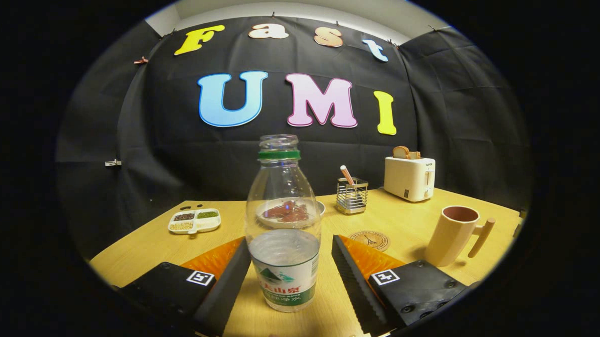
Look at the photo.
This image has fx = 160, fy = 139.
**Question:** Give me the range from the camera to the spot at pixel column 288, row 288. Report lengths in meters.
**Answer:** 0.107

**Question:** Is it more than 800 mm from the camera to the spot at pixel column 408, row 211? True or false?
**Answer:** False.

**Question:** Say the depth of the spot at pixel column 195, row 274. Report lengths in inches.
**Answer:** 2.4

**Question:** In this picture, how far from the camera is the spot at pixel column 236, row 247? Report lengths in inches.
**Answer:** 4.6

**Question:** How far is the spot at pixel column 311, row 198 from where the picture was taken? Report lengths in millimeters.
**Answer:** 123

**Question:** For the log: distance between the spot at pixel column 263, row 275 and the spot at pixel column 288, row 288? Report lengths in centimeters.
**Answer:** 2.7

